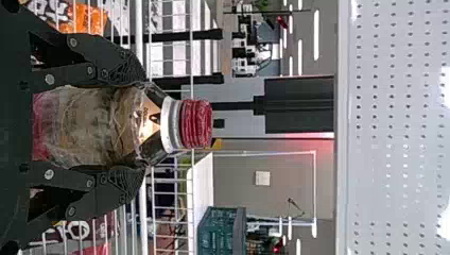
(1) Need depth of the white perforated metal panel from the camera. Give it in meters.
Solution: 0.365
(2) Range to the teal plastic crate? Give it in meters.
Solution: 1.219
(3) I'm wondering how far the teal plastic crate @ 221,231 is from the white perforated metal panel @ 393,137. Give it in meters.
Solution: 1.050
